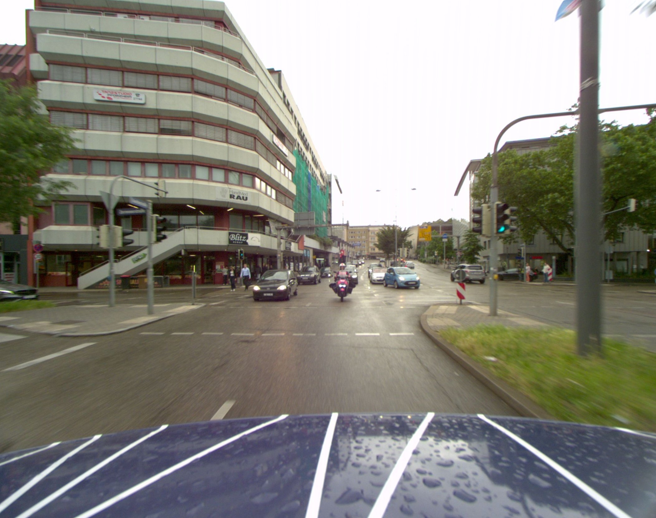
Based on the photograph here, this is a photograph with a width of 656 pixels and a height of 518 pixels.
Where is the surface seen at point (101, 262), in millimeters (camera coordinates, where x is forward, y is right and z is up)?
(25043, -19555, -359)

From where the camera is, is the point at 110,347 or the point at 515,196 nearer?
the point at 110,347

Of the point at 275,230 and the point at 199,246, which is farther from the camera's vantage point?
the point at 275,230

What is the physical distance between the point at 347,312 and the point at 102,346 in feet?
21.8

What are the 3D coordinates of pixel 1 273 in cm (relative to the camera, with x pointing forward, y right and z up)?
(2850, -3185, -151)

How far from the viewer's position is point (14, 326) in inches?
318

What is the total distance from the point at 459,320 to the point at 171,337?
757 centimetres

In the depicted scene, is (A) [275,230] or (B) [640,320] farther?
(A) [275,230]

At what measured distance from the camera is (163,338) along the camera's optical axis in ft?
22.1

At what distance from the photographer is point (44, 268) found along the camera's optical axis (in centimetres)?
2426

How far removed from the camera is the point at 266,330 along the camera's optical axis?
7410 mm

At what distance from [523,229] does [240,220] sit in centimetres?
3516

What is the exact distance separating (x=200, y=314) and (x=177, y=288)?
16.3 m

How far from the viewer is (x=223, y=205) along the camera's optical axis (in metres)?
24.3

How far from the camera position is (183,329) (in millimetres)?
7703

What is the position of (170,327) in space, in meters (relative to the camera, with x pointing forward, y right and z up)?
(7.87, -4.34, -1.89)

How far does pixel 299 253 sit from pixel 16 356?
30900 mm

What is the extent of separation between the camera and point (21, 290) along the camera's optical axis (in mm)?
12767

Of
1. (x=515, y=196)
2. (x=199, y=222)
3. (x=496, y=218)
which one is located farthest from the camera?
(x=515, y=196)

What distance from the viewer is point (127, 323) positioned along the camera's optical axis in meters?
8.32

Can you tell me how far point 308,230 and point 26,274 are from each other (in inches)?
912

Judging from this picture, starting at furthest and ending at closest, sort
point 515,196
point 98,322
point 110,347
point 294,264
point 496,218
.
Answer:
point 294,264 → point 515,196 → point 98,322 → point 496,218 → point 110,347

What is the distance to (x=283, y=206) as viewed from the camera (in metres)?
31.5
